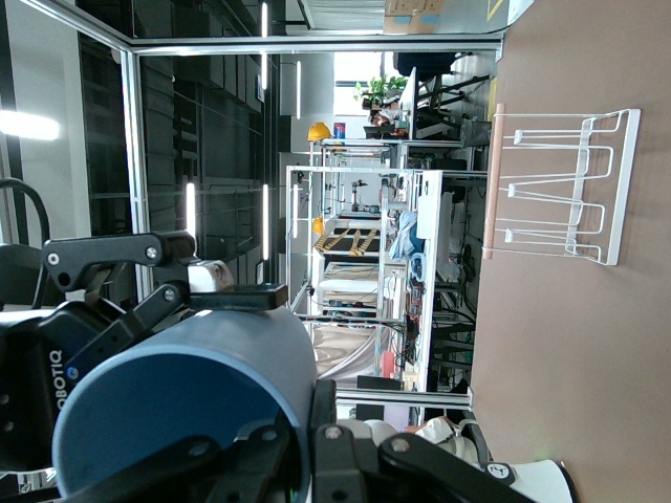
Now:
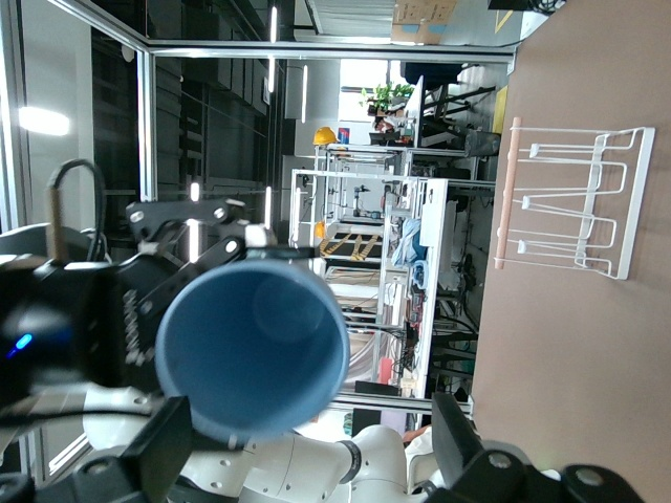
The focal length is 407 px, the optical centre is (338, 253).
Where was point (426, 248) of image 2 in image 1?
[423, 241]
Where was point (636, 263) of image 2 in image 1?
[625, 248]
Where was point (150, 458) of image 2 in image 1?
on the gripper
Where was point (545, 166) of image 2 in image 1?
[532, 152]
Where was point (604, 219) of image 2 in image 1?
[593, 204]
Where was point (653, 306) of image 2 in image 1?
[643, 292]
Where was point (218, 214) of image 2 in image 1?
moved
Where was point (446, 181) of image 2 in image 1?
[440, 173]
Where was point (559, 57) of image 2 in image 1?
[545, 40]
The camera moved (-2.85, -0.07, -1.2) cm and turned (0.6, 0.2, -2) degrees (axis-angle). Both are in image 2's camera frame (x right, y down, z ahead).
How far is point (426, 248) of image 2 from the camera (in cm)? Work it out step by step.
Same point in image 1: (423, 241)
Lens distortion: small
Corrected for the turn = (423, 241) rotated by (-0.6, -0.2, 2) degrees = (422, 248)
Shift in x = 422 - 426 = -4 px, too small to triangulate
Depth ≈ 281.8 cm
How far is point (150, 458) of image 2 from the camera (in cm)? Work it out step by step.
Same point in image 1: it moves with the camera, so can't triangulate
Depth ≈ 11.7 cm
